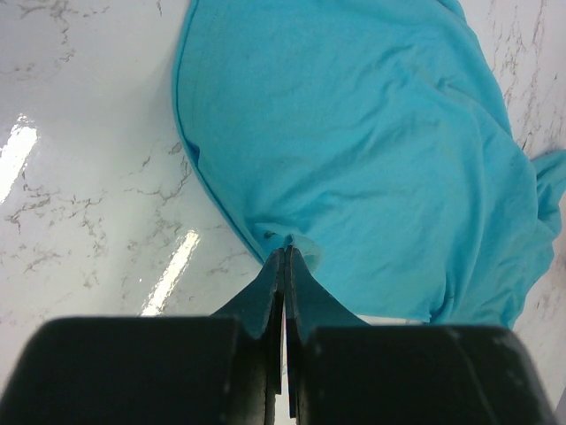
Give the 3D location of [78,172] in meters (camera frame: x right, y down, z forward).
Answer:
(-0.123, -0.024, 0.201)

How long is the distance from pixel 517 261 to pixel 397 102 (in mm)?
306

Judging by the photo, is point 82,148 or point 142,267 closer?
point 82,148

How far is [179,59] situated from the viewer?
0.22 metres

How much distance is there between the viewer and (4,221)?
0.19 m

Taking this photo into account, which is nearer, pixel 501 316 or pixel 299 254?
pixel 299 254

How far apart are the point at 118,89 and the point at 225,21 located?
8.2cm

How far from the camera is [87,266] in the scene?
0.700ft

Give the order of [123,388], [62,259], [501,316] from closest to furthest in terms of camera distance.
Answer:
[123,388] → [62,259] → [501,316]

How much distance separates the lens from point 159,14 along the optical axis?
20.7 centimetres

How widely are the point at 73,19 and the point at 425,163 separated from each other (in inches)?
11.92

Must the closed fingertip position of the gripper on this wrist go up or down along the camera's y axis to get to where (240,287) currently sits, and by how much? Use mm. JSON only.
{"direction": "down", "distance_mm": 39}

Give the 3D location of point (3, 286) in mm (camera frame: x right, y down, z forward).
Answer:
(-161, 41, 194)

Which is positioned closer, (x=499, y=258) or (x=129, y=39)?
(x=129, y=39)

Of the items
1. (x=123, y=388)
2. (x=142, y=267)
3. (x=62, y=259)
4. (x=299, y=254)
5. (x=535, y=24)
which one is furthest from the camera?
(x=535, y=24)

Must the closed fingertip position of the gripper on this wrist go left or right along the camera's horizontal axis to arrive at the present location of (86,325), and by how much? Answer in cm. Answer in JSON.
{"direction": "left", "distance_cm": 1.8}

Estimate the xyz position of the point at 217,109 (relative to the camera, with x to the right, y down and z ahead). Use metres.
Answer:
(-0.048, -0.071, 0.234)

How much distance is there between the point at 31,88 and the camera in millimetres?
183

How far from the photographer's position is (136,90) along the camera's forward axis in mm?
209

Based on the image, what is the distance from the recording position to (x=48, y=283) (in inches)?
8.05

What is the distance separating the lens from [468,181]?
1.241 ft

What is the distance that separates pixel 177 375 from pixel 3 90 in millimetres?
216

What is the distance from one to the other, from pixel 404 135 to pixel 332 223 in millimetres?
109

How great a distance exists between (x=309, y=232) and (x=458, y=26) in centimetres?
24.0

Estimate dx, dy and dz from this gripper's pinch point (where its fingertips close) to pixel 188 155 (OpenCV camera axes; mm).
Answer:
(-65, -57, 82)

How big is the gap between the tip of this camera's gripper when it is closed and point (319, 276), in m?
0.16

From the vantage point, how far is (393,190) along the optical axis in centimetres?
32.9
